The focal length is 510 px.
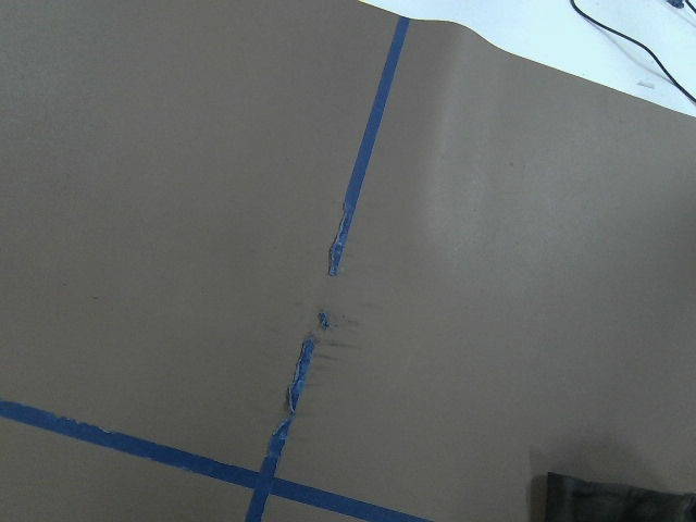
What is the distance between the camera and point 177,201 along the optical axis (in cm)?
36.8

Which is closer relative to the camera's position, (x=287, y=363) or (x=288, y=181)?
(x=287, y=363)

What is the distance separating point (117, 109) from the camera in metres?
0.385

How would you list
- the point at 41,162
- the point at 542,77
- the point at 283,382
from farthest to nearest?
the point at 542,77
the point at 41,162
the point at 283,382

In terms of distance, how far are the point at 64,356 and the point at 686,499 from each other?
434 millimetres

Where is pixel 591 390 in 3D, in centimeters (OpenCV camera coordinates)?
(17.8, 9.3, 37.2)

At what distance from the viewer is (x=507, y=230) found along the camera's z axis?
1.327ft

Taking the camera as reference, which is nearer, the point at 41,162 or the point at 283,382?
the point at 283,382

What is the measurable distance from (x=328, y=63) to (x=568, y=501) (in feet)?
1.248

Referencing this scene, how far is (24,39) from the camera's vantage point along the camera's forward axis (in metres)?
0.392

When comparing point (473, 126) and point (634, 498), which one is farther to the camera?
point (473, 126)

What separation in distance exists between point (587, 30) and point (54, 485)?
72.7 centimetres

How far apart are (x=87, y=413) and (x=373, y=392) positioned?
18.2cm

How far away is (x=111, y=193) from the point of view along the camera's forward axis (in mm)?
362

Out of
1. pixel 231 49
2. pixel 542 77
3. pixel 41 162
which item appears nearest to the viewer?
pixel 41 162

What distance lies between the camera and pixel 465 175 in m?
0.414

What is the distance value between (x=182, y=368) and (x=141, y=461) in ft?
0.197

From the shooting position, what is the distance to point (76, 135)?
1.223ft

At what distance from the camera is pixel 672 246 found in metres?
0.425

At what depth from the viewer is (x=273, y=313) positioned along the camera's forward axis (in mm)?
353

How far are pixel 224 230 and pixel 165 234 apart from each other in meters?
0.041

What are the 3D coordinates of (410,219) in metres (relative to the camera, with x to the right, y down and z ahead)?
(0.048, -0.035, 0.393)

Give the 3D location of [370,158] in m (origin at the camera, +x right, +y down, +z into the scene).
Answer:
(0.017, -0.085, 0.405)
